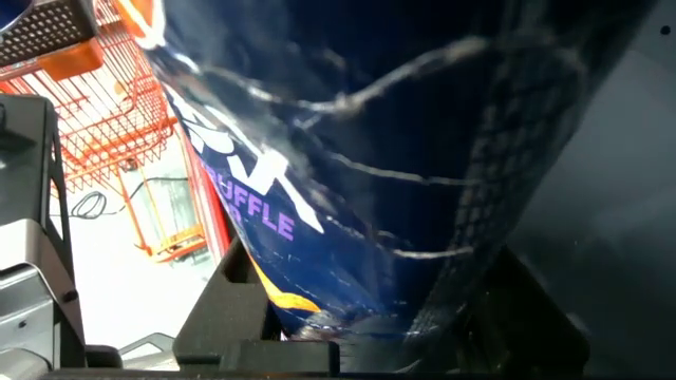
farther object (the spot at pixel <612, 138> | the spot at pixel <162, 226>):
the spot at pixel <162, 226>
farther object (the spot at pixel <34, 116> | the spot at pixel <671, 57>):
the spot at pixel <34, 116>
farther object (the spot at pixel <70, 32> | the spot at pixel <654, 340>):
the spot at pixel <70, 32>
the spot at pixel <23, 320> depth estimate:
30.0 centimeters
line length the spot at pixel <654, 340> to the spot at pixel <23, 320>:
44.7 centimeters
